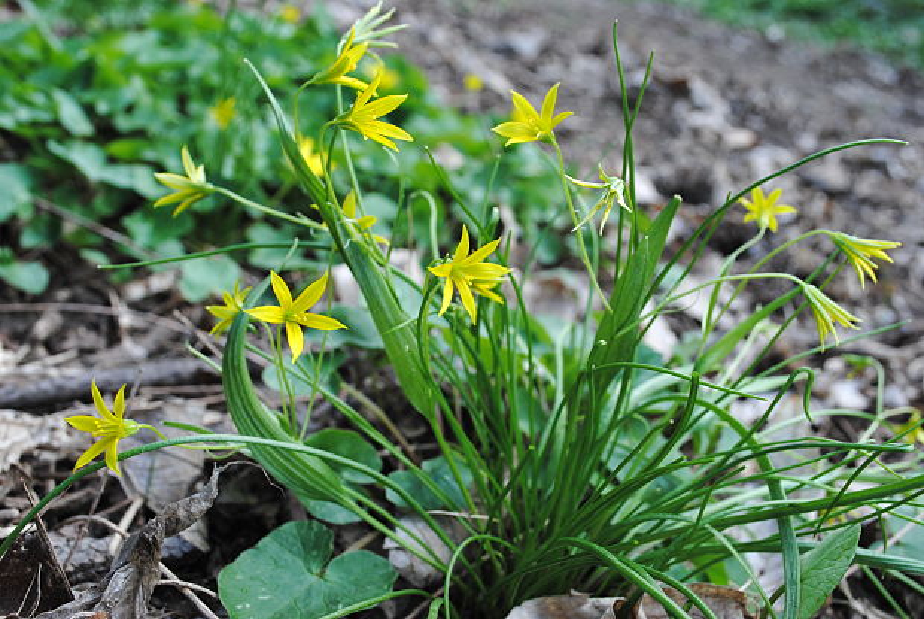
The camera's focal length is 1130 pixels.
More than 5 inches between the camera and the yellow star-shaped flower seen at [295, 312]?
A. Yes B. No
A. Yes
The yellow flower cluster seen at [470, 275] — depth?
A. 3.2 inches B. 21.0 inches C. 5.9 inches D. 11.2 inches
D. 11.2 inches
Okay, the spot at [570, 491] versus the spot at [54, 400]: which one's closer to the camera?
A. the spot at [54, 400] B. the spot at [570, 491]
B. the spot at [570, 491]
